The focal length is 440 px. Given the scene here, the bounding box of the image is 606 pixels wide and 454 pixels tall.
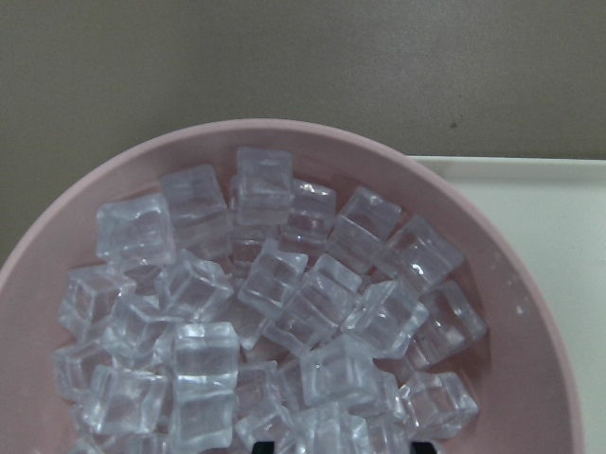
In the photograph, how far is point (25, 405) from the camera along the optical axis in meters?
0.169

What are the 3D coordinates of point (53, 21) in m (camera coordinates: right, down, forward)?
(-0.158, -0.129, 0.274)

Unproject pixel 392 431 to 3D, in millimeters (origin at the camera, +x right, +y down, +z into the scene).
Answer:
(36, 84, 179)

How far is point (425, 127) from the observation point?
0.240 metres

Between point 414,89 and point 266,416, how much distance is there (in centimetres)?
18.3

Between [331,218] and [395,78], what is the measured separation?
111 millimetres

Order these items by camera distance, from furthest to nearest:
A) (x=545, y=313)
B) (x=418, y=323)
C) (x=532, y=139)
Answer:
(x=532, y=139)
(x=418, y=323)
(x=545, y=313)

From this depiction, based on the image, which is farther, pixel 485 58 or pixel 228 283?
pixel 485 58

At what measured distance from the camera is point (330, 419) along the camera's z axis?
0.165 meters

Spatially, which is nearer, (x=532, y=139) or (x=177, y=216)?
(x=177, y=216)

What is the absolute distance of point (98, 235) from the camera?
16.0cm

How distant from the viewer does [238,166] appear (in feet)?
0.528

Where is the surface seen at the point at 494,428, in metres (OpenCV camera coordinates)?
(0.073, 0.078, 0.167)

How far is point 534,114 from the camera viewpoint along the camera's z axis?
234mm

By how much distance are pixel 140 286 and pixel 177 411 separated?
5.3cm

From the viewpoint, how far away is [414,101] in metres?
0.242

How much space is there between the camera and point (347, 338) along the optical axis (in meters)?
0.171

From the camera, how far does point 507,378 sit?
159 millimetres

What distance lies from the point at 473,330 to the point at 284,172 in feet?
0.315

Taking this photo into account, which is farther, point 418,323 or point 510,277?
point 418,323

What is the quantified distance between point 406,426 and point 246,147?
131 mm

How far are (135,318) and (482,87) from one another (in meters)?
0.210

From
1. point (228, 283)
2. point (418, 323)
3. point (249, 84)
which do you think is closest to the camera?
point (418, 323)
